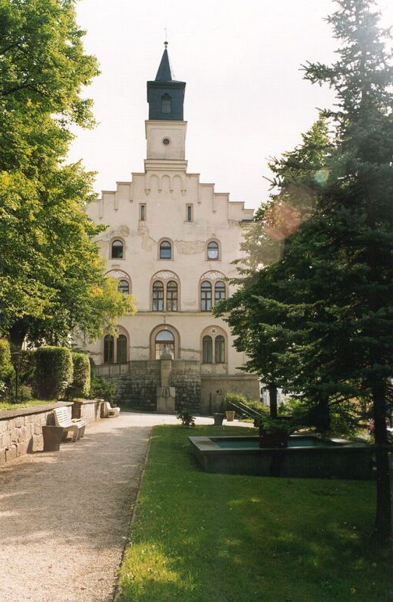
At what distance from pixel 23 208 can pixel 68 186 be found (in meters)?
2.52

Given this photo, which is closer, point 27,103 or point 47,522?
point 47,522

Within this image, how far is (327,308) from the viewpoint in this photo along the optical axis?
6.92 metres

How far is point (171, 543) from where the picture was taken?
6.29m

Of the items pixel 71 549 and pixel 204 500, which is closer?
pixel 71 549

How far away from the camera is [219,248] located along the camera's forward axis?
44.2 m

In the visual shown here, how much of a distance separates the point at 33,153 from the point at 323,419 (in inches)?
411

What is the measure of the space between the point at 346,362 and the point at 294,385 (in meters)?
0.84

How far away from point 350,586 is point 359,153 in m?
5.41

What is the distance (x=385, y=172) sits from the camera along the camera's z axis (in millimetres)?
6763

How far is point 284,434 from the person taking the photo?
11437 mm

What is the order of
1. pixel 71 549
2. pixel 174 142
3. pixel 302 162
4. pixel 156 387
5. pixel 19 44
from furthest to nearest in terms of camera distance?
pixel 174 142 → pixel 156 387 → pixel 19 44 → pixel 302 162 → pixel 71 549

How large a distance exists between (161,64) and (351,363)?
1857 inches

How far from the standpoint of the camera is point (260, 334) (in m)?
7.31

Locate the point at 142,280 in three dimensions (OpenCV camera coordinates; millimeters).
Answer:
(-4481, -1675, 43397)

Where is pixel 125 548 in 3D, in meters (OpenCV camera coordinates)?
(-0.82, 2.89, 6.09)

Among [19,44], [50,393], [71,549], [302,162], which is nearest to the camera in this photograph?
[71,549]

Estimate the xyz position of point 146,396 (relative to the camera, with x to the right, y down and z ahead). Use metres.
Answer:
(-3.52, 6.82, 37.29)

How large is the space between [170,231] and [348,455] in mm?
34126

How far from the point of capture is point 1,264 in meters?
14.1

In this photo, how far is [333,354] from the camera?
7305 millimetres

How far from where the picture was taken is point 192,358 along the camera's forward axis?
42.4 m

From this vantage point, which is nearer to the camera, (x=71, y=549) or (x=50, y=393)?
(x=71, y=549)
